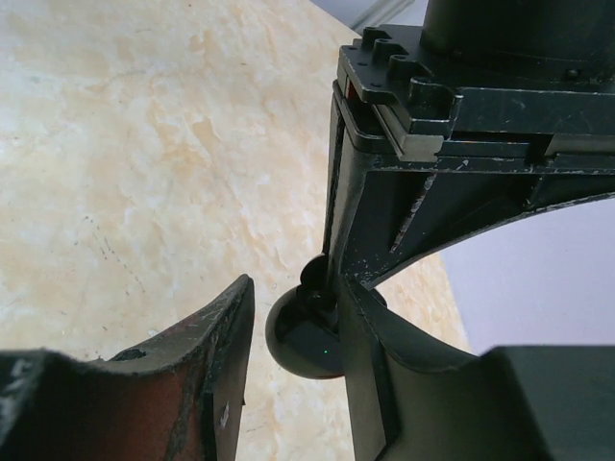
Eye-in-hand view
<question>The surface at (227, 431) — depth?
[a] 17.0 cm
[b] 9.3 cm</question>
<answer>[b]</answer>
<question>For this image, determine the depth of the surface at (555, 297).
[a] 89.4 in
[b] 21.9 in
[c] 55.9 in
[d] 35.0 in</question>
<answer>[b]</answer>
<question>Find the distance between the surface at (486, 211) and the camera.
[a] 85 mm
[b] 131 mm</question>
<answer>[b]</answer>
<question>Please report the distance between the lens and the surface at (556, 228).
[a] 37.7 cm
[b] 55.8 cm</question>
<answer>[b]</answer>
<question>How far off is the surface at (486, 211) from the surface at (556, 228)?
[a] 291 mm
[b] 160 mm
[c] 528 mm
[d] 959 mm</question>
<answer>[c]</answer>
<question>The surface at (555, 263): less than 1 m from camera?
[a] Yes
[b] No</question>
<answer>[a]</answer>
